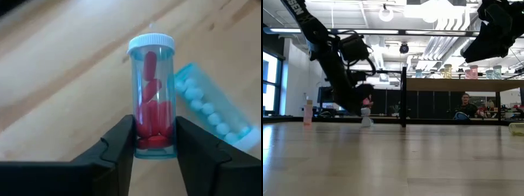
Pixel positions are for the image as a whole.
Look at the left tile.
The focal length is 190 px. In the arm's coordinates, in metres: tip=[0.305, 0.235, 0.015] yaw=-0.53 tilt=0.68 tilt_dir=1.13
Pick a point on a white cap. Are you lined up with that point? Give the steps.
White cap: at (152, 41)
Where the gripper would land if lowered vertically: (157, 125)
Offset right in the picture ≈ -0.001 m
Offset up in the picture ≈ 0.039 m
Picture right, in the arm's axes = (cos(yaw), sin(yaw)) = (cos(-0.53), sin(-0.53)) = (0.863, -0.506)
Picture up, in the arm's axes = (-sin(yaw), cos(yaw)) = (0.506, 0.863)
Move = offset right × picture right + offset up × picture up = -0.001 × (0.863, -0.506) + 0.039 × (0.506, 0.863) = (0.019, 0.034) m
Target = tip + move = (0.305, 0.235) + (0.019, 0.034) = (0.324, 0.269) m
Length of the move = √(0.019² + 0.034²) = 0.039 m
Lined up (within 0.02 m)? 0.039 ≥ 0.02, so no
